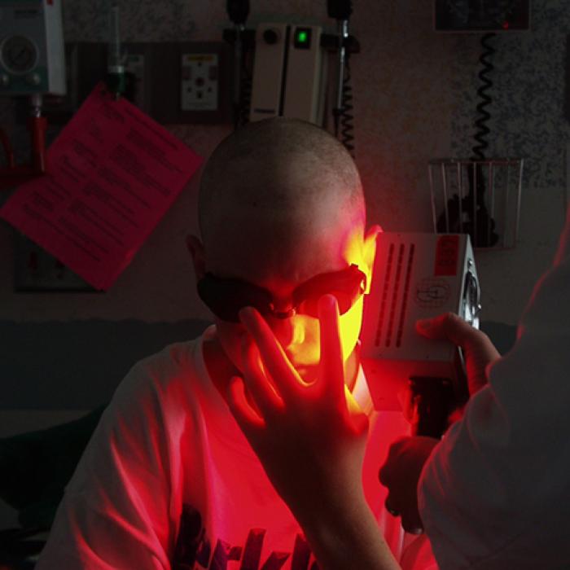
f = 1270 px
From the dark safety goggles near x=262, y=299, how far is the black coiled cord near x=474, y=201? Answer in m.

0.578 m

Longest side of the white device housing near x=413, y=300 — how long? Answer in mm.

165 mm

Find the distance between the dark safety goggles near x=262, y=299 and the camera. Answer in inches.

47.9 in

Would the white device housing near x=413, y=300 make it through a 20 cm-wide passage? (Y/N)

Y

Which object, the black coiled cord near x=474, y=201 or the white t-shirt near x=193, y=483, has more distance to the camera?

the black coiled cord

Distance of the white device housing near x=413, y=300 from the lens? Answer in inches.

44.9 in

